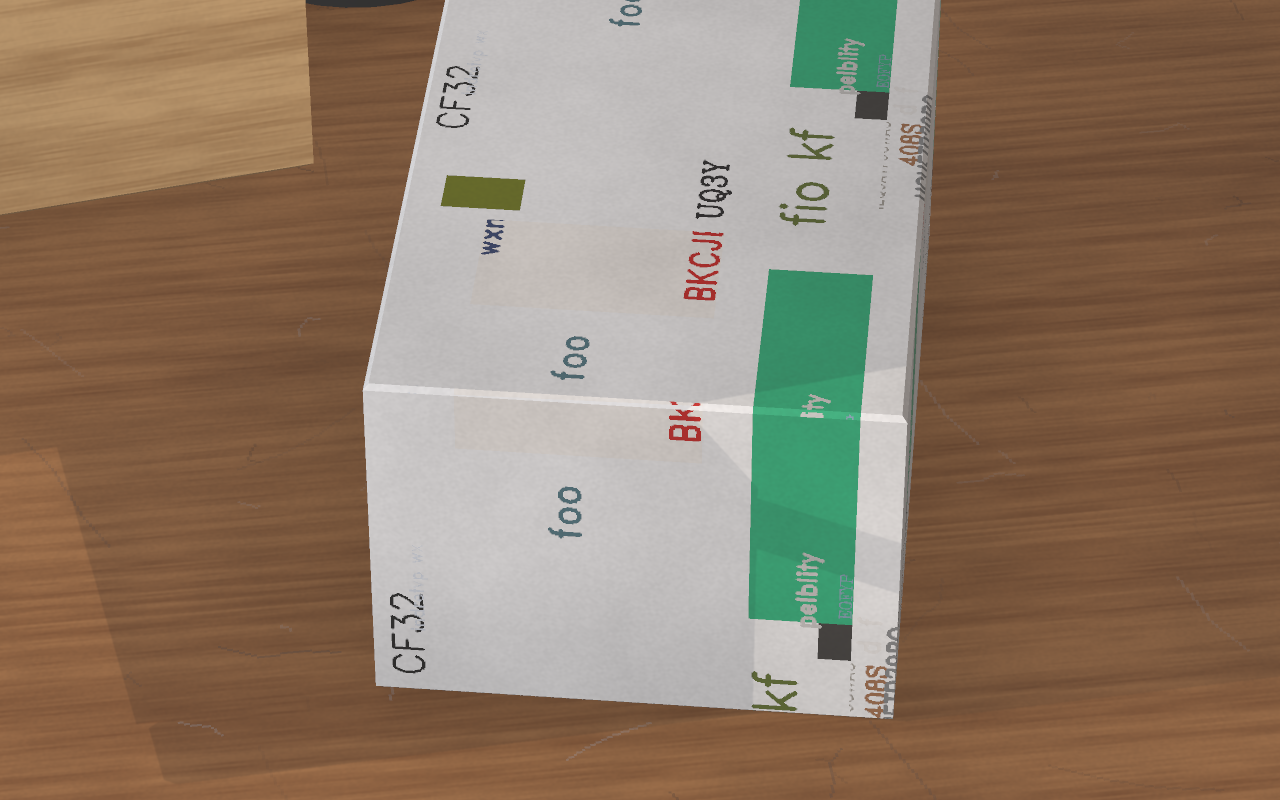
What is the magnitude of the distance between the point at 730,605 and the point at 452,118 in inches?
3.69

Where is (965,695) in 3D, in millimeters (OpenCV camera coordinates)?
(51, 47, 773)

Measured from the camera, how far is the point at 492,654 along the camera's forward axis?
0.767 m

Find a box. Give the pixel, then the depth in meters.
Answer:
(655, 354), 0.740 meters

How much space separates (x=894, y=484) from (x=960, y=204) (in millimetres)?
144

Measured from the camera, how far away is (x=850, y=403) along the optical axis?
731 millimetres

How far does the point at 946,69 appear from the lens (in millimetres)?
903

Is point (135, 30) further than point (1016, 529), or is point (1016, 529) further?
point (1016, 529)

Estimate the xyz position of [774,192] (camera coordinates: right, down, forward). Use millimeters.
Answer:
(21, -33, 771)

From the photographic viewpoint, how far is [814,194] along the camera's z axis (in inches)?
30.35

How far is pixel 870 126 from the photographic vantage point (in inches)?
30.89

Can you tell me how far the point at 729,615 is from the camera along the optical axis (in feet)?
2.484

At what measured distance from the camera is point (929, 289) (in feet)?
2.797

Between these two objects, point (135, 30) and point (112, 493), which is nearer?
point (135, 30)

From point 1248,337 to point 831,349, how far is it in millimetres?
127

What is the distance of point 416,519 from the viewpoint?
75.0cm

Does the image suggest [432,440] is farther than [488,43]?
No

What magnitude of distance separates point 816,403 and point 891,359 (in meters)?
0.016
